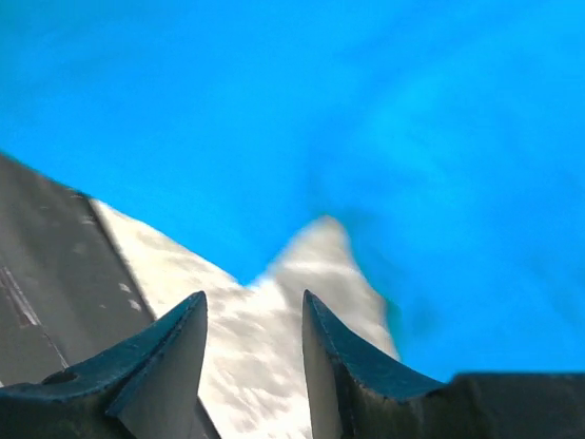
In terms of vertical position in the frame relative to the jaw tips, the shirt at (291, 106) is further up.
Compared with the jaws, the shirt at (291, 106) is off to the right.
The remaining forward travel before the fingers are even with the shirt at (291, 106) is 0.078 m.
